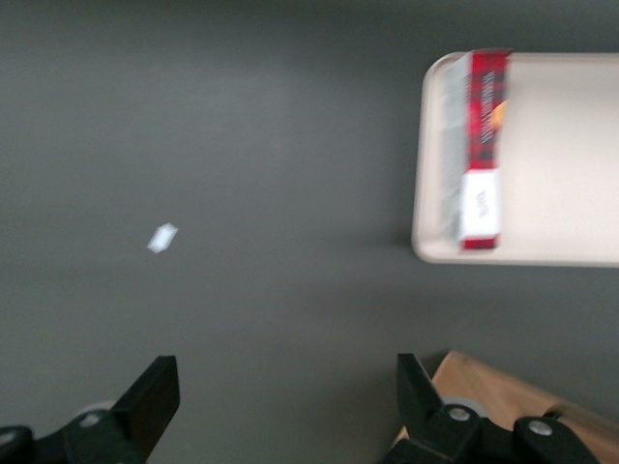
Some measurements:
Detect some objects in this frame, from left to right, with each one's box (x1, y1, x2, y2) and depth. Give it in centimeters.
small white paper piece: [147, 223, 178, 253]; 53.4 cm
beige tray: [412, 53, 619, 267]; 48.9 cm

